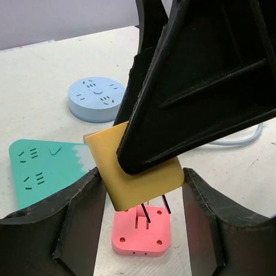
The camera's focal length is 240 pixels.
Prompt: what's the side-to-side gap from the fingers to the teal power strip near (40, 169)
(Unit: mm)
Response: 127 left

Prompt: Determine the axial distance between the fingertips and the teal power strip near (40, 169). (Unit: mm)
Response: 72

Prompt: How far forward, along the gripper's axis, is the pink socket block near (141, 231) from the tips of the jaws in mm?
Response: 11

